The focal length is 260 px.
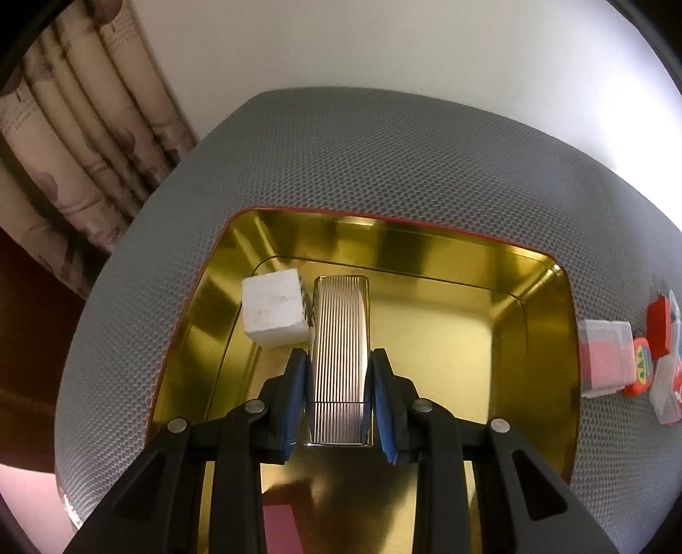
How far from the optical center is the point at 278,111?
0.30 meters

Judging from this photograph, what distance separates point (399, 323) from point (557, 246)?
16.7 cm

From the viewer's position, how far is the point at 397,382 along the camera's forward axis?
0.09 meters

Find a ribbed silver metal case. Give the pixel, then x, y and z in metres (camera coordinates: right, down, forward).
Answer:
[339,341], at (0.000, 0.024, 0.116)

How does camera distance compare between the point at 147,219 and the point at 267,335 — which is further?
the point at 147,219

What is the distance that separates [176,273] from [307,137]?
0.20m

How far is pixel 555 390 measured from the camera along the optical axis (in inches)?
3.51

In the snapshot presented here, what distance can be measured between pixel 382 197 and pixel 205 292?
6.01 inches

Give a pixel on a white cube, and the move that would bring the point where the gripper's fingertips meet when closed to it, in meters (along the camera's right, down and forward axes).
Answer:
[273,314], offset (-0.033, -0.022, -0.005)

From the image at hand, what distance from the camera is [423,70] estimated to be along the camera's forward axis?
260 millimetres

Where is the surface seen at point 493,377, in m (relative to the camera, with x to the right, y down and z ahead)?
(0.092, 0.053, 0.131)

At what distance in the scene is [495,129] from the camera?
24.7 centimetres

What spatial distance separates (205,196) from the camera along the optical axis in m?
0.23

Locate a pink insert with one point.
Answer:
(605,358)

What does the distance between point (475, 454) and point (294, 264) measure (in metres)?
0.15

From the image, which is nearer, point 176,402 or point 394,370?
point 176,402

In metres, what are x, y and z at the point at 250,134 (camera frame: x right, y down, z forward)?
(-0.115, -0.196, 0.276)

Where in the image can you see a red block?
[658,326]

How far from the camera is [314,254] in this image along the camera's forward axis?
166 mm

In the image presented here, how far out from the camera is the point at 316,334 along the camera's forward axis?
119mm

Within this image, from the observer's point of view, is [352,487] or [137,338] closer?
[352,487]

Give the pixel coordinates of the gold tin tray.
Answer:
(541, 323)
